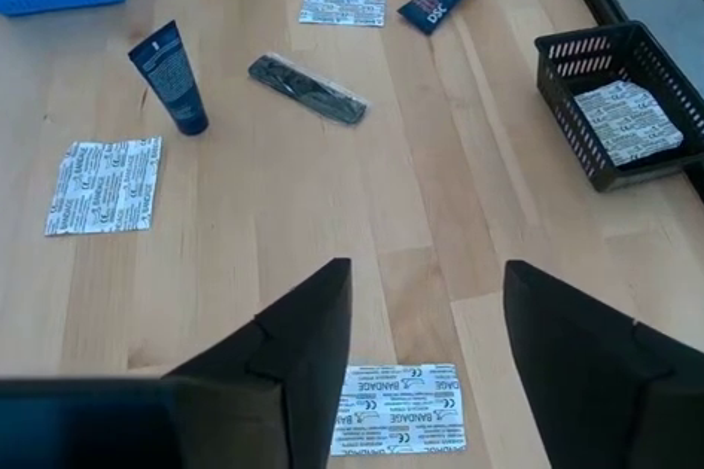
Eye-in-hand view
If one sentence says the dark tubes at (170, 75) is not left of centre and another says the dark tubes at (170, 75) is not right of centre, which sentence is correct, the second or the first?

the second

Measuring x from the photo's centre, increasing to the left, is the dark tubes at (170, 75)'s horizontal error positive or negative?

positive

